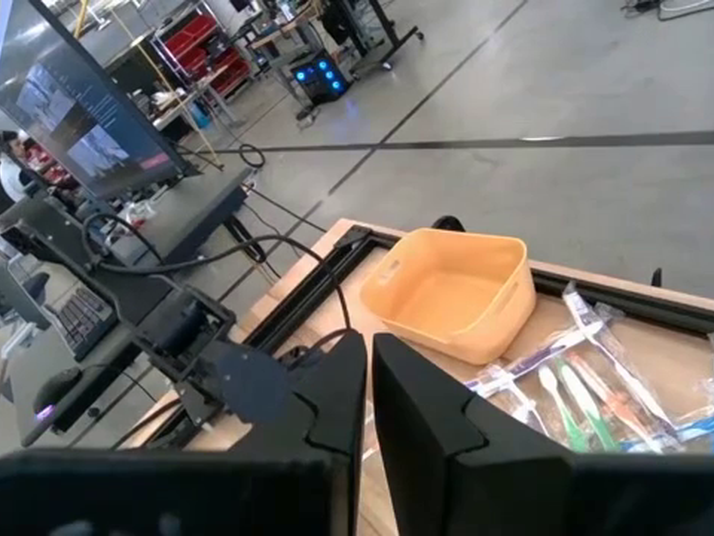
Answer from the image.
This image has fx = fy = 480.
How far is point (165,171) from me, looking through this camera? Point (165,171) lies at roughly 0.980m from the camera.
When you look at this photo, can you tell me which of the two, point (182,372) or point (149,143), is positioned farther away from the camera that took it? In this photo, of point (182,372) and point (149,143), the more distant one is point (149,143).
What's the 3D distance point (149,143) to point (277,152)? The real-world distance between point (149,143) and point (277,152) is approximately 3.880m.
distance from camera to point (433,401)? The camera is separated from point (433,401) by 0.073m.
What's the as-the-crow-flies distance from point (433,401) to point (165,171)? The Euclidean distance from point (433,401) to point (165,171) measures 1.020m.
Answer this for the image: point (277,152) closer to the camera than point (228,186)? no
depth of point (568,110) The camera is separated from point (568,110) by 2.501m.
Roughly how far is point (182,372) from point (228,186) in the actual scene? In the real scene, point (182,372) and point (228,186) are separated by 0.812m, point to point.
